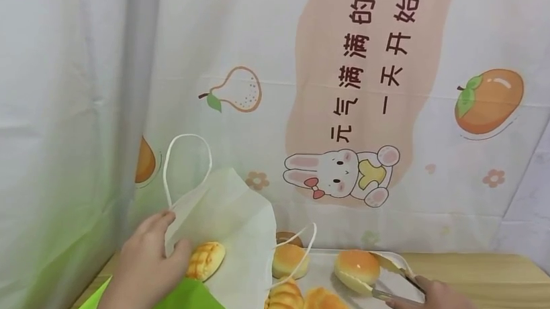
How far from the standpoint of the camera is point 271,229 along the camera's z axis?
0.558 metres

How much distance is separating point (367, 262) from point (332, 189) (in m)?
0.182

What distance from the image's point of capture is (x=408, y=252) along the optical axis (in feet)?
2.439

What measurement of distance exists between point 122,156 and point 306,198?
39.2 cm

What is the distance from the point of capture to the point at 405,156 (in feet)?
2.124

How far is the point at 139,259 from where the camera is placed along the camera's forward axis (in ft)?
1.035

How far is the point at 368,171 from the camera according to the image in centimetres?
65.6

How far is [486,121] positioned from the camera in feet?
2.032

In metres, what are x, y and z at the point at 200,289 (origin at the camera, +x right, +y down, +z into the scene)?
(-0.087, 0.176, 0.365)

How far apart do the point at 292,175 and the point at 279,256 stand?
19.5 cm

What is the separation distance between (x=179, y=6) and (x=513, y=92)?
2.119 ft

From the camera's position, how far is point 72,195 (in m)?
0.492

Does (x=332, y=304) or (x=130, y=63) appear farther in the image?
(x=130, y=63)

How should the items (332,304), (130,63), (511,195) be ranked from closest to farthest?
(332,304) < (130,63) < (511,195)

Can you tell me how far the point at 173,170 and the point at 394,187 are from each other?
0.499m

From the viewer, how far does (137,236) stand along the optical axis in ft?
1.130

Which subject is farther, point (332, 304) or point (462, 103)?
point (462, 103)

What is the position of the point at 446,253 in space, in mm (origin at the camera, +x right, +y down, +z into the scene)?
(434, 278, 744)

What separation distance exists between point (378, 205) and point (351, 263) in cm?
16.1

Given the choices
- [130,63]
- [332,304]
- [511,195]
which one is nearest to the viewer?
[332,304]

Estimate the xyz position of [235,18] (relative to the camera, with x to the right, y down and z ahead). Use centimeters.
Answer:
(-6.7, -26.5, 57.3)

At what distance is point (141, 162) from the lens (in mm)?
639
